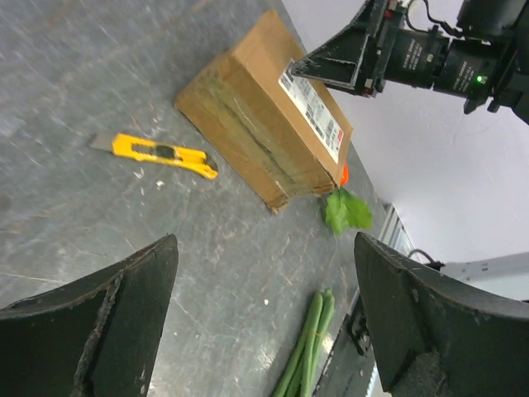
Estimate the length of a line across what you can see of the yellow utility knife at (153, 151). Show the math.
True size ≈ 14.0 cm
Edge pixels: (95, 137), (217, 167)
Apparent size = √((217 − 95)² + (167 − 137)²) = 126 px
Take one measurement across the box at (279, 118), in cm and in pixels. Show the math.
True size ≈ 20.2 cm
Edge pixels: (221, 54), (337, 183)
Apparent size = √((337 − 221)² + (183 − 54)²) = 173 px
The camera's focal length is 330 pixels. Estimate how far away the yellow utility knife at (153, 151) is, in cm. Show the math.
Depth = focal length × true size / apparent size = 330 × 14.0 / 126 = 36.7 cm
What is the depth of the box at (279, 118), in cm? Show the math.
Depth = focal length × true size / apparent size = 330 × 20.2 / 173 = 38.5 cm
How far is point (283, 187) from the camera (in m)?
0.44
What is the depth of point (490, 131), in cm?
65.6
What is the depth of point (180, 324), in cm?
32.8
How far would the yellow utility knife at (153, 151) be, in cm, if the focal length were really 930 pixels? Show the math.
Depth = focal length × true size / apparent size = 930 × 14.0 / 126 = 103.3 cm
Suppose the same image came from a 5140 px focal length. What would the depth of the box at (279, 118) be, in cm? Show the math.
Depth = focal length × true size / apparent size = 5140 × 20.2 / 173 = 600.2 cm
